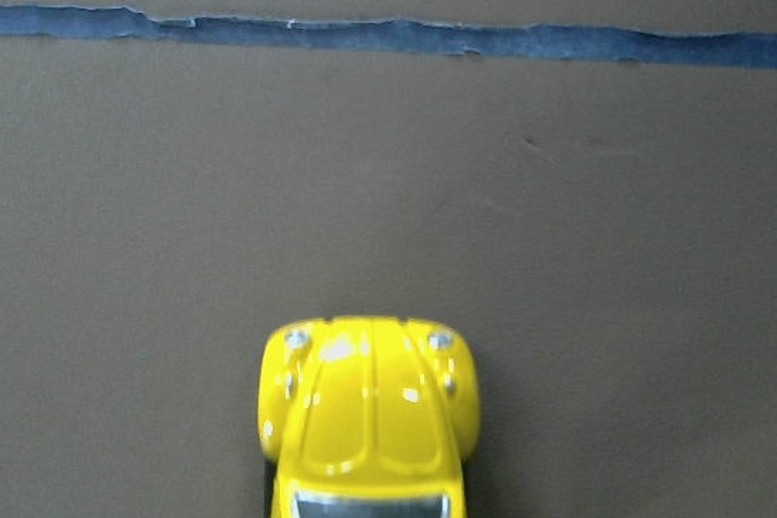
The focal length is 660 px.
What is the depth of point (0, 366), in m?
0.165
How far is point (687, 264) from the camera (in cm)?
16.7
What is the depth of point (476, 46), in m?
0.178
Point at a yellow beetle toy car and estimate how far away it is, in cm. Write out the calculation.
Pixel: (367, 398)
Opposite edges: (259, 425), (479, 425)
Size in the image = 479 - 259 = 220 px
Physical size ≈ 4.6 cm
Distance from the camera = focal length × physical size / size in the image = 660 × 4.6 / 220 = 13.8 cm
